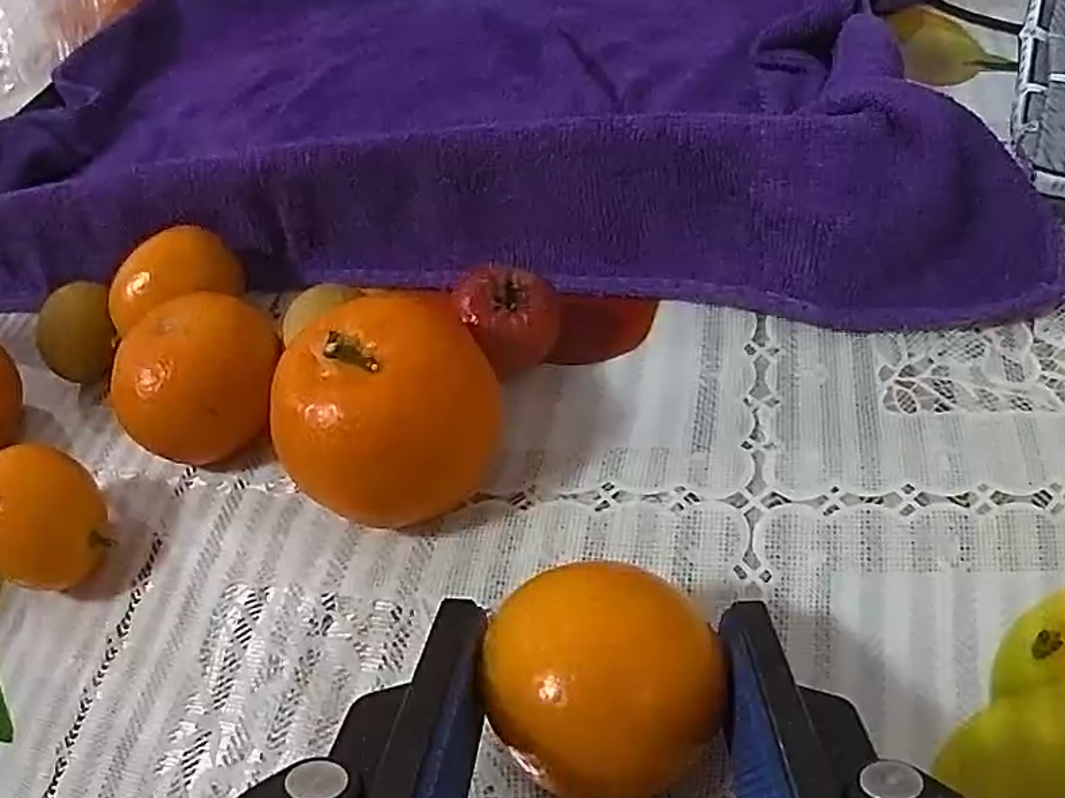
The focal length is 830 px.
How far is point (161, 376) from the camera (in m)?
0.154
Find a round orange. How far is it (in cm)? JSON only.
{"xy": [604, 685], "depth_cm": 9.8}
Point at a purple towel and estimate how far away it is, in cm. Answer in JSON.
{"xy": [612, 95], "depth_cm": 23.5}
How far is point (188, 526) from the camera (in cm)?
16.0
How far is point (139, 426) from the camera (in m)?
0.157
